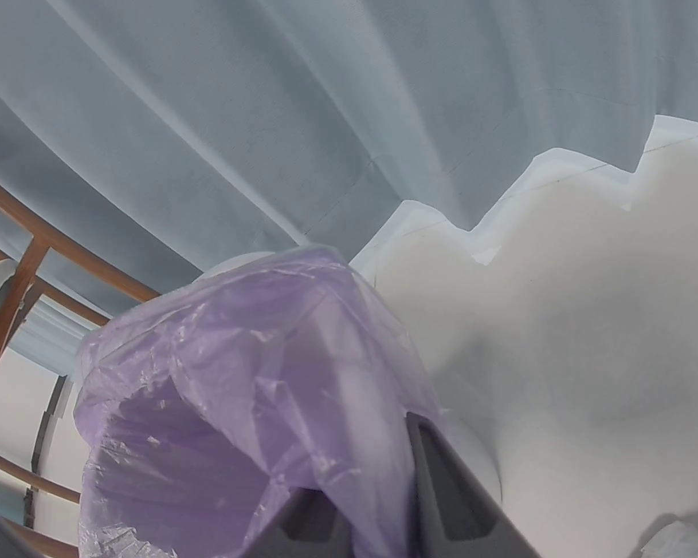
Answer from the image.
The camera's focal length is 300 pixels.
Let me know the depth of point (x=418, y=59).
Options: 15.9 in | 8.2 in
8.2 in
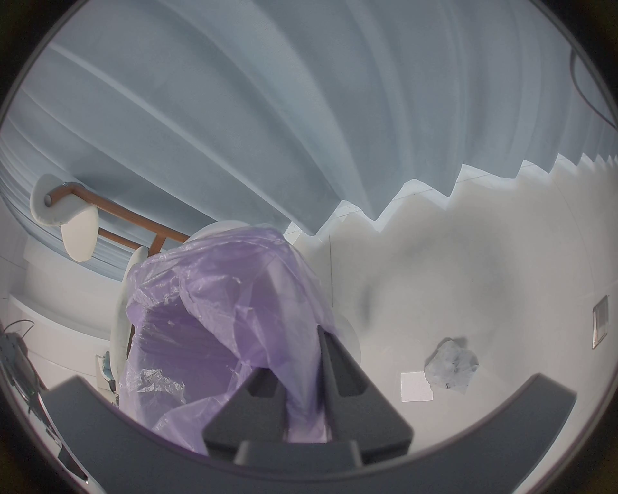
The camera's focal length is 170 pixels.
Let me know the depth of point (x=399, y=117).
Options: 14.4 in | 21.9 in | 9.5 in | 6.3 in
9.5 in
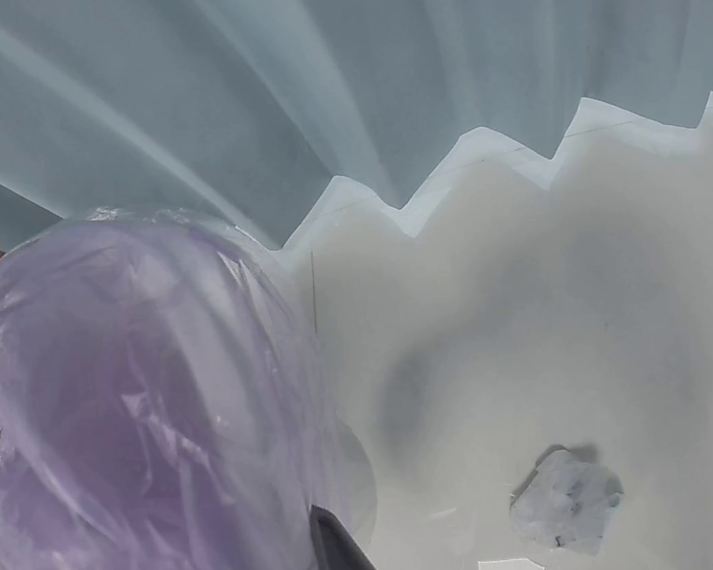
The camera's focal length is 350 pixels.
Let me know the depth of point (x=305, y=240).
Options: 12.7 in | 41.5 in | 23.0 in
23.0 in
